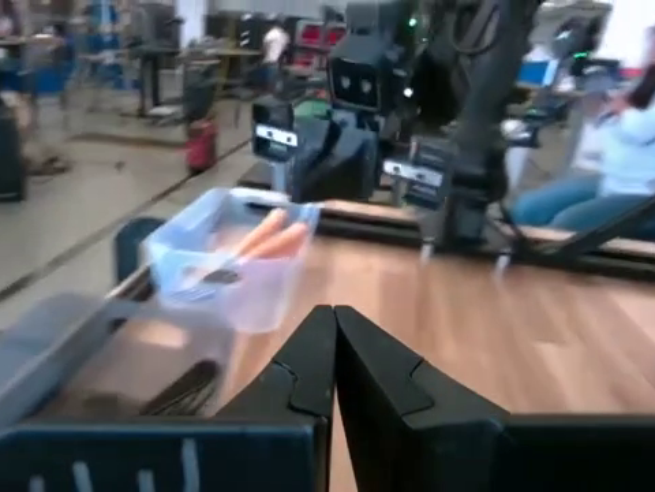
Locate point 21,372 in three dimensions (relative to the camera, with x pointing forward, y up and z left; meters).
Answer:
(0.279, -0.085, 0.206)

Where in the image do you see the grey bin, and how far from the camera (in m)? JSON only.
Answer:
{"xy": [62, 369], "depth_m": 0.313}

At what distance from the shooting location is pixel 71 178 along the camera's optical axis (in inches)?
140.74

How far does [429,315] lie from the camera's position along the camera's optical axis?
0.505 m

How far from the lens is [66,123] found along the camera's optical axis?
4.643 m

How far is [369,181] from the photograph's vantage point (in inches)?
14.40

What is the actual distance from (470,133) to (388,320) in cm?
29.2

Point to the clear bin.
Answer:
[231, 267]

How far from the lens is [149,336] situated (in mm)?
320

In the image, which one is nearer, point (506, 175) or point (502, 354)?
point (502, 354)

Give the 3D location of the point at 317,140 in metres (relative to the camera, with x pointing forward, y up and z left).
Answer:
(0.362, 0.086, 0.009)

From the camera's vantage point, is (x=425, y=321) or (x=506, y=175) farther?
(x=506, y=175)

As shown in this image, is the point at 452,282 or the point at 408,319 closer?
the point at 408,319

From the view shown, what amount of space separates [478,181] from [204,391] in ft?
1.592

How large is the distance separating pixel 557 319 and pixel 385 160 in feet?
1.028

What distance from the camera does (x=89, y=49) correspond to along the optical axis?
14.677 ft

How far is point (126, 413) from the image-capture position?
305 millimetres

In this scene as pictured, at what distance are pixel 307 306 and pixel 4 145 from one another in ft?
11.313

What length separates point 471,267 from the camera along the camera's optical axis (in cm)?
63.8
